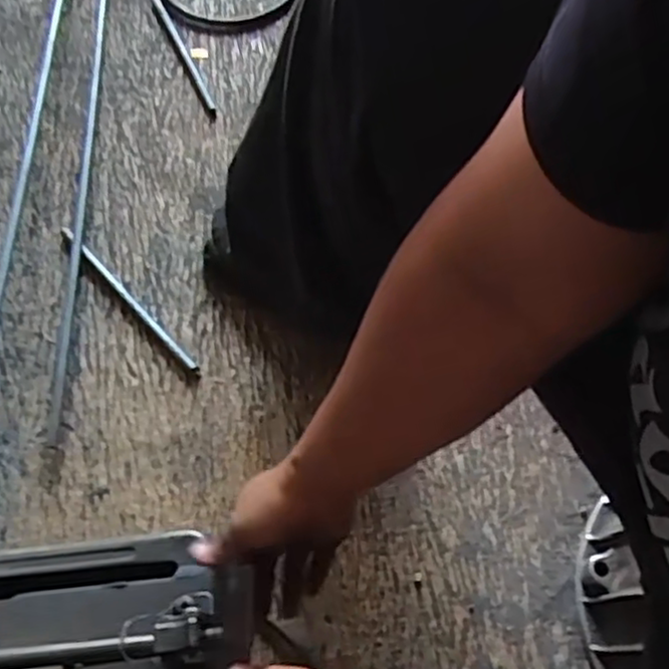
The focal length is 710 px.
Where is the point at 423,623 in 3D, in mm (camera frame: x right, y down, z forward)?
(79, 258, 636)

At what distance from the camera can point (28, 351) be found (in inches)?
30.58

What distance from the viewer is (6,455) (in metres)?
0.719

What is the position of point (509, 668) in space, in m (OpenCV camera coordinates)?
(0.152, 0.289, 0.618)

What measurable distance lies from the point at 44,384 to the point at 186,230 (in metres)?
0.237

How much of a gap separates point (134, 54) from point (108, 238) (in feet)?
1.003

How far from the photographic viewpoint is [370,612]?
0.643 metres

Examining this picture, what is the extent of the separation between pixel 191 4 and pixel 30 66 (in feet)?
0.791

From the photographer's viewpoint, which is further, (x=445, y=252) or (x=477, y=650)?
(x=477, y=650)

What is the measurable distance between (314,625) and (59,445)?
31.2 cm

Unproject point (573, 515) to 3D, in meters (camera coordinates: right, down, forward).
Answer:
(0.226, 0.172, 0.676)

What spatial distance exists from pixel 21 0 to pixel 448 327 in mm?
997

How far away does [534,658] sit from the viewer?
62.0cm

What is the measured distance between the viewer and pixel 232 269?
2.305 ft

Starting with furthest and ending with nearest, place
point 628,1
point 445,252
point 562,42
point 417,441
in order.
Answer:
point 417,441 → point 445,252 → point 562,42 → point 628,1

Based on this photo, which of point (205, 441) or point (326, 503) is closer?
point (326, 503)

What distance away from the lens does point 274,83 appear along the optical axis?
49.8 cm

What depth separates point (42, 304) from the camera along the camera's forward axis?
802mm

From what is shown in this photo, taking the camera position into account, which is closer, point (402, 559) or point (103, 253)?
point (402, 559)

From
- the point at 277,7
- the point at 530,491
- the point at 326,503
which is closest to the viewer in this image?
the point at 326,503

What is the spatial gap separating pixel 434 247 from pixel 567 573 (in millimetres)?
441

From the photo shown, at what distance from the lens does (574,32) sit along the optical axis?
24.6cm

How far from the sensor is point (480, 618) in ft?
2.092
